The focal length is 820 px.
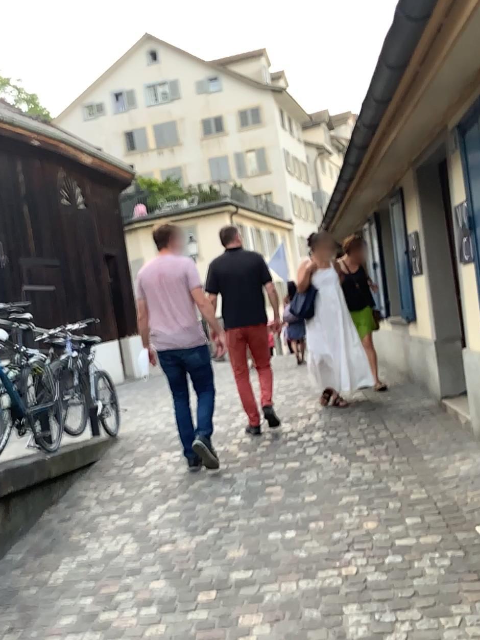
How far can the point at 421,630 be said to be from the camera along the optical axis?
3077 millimetres

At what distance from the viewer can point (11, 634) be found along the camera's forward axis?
3591mm

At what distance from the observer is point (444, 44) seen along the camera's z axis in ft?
12.8

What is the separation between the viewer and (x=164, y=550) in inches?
173

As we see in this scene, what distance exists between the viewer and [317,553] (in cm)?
401

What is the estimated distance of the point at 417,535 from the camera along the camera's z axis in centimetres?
407

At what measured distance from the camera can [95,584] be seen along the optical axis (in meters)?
4.05
